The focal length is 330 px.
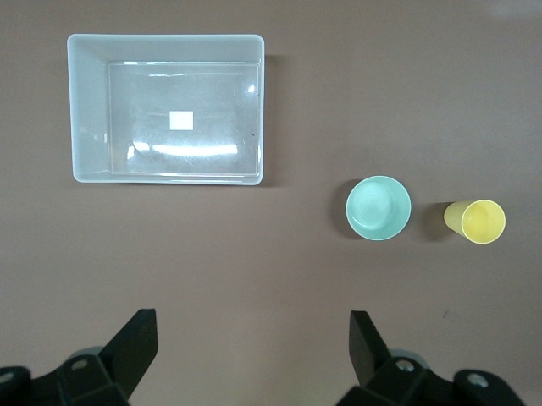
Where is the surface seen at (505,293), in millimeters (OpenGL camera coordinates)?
(466, -176, -654)

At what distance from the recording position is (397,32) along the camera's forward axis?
1.991 ft

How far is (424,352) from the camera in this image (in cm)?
66.8

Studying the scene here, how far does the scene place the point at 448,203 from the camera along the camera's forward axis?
63.9 centimetres

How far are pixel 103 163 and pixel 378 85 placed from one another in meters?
0.549

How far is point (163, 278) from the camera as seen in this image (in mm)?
662

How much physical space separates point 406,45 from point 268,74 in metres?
0.264

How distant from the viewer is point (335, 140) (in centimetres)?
63.0

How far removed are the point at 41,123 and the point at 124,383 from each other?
0.689m

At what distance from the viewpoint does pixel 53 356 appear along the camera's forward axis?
683 millimetres

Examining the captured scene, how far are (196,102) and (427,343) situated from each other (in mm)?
668

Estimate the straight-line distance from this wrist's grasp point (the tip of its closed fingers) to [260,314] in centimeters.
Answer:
52.6

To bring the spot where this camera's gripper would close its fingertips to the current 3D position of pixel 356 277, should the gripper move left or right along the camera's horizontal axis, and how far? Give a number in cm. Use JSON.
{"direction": "right", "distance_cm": 17.5}

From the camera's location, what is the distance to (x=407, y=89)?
0.617m

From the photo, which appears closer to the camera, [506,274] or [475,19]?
[475,19]

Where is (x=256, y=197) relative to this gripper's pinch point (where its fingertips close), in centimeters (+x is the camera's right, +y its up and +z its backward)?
(-2.4, 8.0, -47.9)

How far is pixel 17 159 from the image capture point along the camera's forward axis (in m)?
0.643

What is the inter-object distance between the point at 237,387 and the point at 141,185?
0.461 m

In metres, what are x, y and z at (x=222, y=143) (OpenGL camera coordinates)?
(-0.099, 0.122, -0.635)

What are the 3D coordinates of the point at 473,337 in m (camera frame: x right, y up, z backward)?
(0.409, -0.268, -0.664)

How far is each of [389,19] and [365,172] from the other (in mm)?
285

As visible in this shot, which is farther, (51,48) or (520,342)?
(520,342)

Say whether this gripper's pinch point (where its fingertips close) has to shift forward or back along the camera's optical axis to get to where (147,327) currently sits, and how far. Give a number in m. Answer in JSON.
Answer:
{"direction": "back", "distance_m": 0.023}

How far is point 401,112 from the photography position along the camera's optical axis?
622 mm
